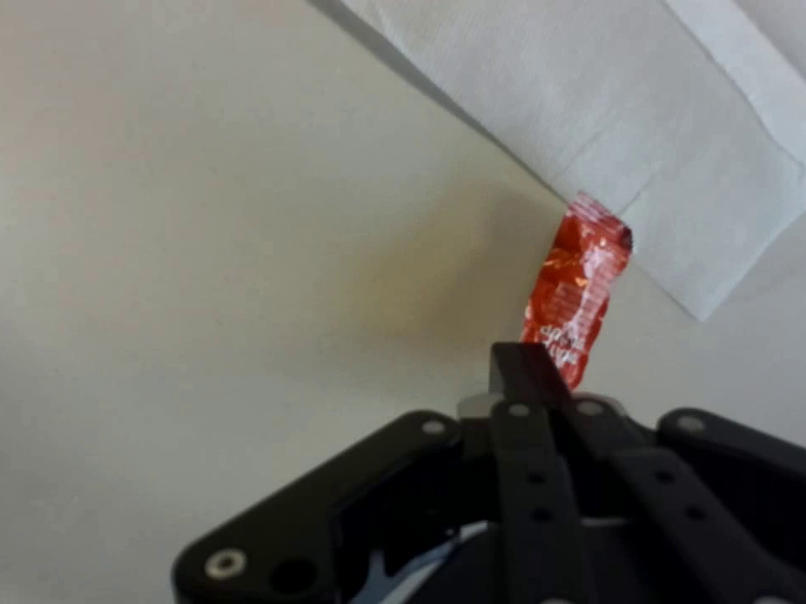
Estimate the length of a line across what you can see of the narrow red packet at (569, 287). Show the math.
True span ~ 2.2 cm
Edge pixels: (538, 275), (607, 303)
Apparent span = sqrt((607 - 538)**2 + (303 - 275)**2) = 74 px
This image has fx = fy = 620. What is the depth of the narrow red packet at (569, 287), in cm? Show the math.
Distance from the camera = focal length * true span / apparent span = 620 * 2.2 / 74 = 18.4 cm
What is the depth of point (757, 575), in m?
0.074
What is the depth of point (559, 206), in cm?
18.6
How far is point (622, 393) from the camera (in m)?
0.209
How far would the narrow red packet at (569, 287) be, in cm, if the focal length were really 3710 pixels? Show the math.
Distance from the camera = focal length * true span / apparent span = 3710 * 2.2 / 74 = 110.3 cm
